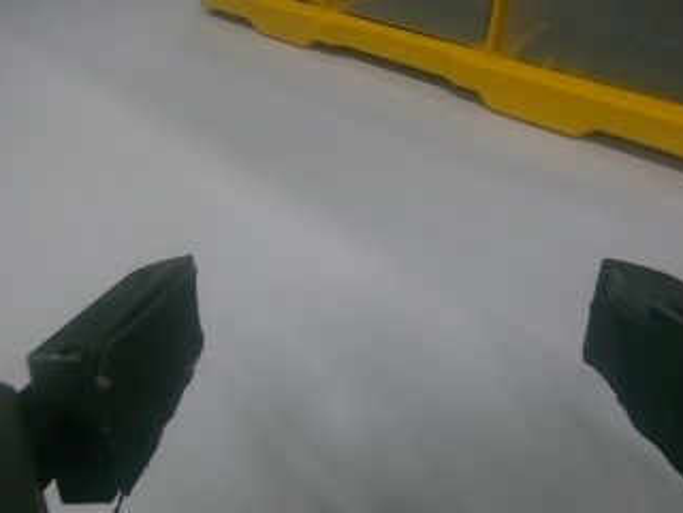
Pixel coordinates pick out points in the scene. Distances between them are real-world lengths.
- d(pixel (511, 383), pixel (150, 201)): 17.1 cm
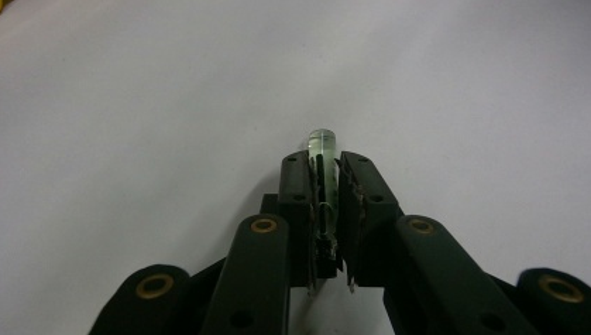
- d(pixel (186, 139), pixel (24, 28)): 9.7 cm
